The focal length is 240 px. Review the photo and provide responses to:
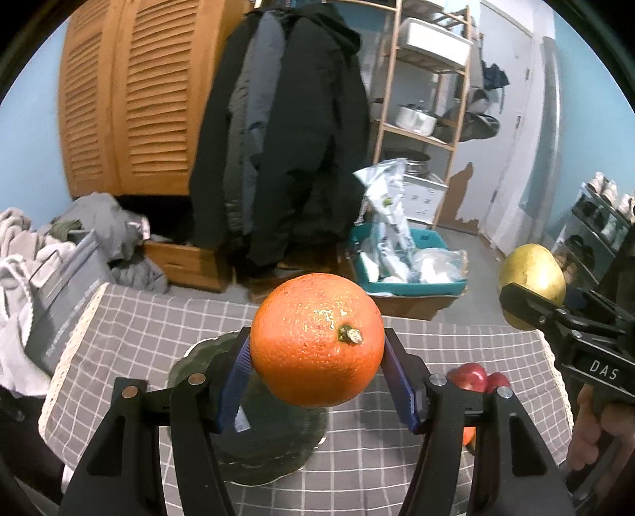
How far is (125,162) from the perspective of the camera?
56.9cm

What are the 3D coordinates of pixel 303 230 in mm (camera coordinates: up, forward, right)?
(110, 719, -37)

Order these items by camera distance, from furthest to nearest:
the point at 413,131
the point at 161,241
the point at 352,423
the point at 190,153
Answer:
1. the point at 161,241
2. the point at 413,131
3. the point at 190,153
4. the point at 352,423

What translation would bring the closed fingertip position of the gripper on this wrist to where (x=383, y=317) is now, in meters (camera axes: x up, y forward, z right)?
(-0.064, 0.333, 0.135)

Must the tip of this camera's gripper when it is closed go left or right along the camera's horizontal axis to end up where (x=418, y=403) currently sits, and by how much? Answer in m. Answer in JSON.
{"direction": "right", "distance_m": 0.033}

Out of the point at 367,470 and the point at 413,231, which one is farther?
the point at 413,231

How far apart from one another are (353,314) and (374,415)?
31.2 centimetres

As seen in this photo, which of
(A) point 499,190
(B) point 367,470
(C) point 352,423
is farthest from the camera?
(A) point 499,190

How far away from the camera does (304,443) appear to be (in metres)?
0.264

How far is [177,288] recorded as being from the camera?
90.8 centimetres

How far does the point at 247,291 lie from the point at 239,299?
0.047 m

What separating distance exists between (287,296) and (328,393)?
41 millimetres

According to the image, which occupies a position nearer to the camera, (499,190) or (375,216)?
(375,216)

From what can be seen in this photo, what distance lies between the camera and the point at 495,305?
3.698 ft

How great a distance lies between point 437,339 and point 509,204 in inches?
67.64

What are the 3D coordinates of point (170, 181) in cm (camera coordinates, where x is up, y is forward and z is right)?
(26.9, 62.8, -45.3)

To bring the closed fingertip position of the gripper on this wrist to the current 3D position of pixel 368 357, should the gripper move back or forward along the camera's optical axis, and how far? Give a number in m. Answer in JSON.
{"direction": "back", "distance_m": 0.042}

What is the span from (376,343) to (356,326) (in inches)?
0.49

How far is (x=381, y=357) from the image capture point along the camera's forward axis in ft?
0.319

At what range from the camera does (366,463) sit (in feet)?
0.821

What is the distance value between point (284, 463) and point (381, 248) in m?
0.568

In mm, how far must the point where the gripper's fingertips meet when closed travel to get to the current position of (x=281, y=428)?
274

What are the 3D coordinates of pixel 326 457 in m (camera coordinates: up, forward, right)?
(-0.269, 0.268, 0.015)

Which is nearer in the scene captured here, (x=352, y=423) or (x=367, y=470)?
(x=367, y=470)

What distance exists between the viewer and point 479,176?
4.793ft

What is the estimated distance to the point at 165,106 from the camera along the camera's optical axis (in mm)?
478

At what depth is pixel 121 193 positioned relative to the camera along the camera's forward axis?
63.7 cm
